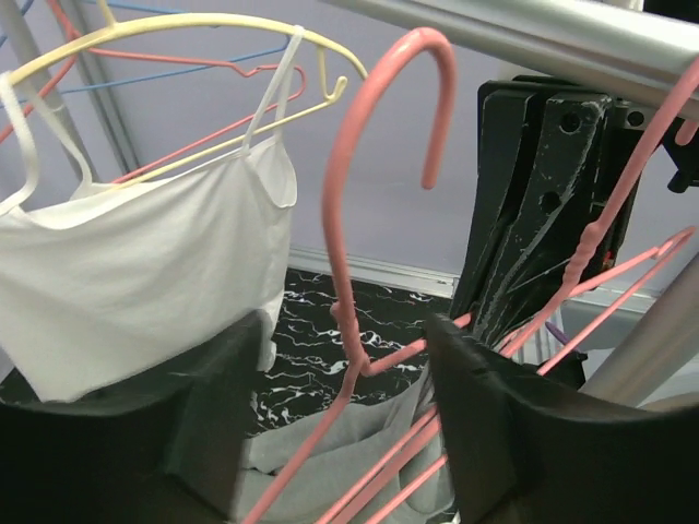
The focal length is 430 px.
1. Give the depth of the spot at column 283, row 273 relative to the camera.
Around 58.5 centimeters.
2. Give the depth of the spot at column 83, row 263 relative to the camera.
Around 37.0 centimeters.
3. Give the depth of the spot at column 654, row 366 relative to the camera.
Around 15.9 centimeters.
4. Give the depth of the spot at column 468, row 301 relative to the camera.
Around 19.7 centimeters.
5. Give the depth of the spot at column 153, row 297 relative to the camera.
Around 44.2 centimeters.
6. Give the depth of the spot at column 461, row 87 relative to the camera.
Around 59.0 centimeters.
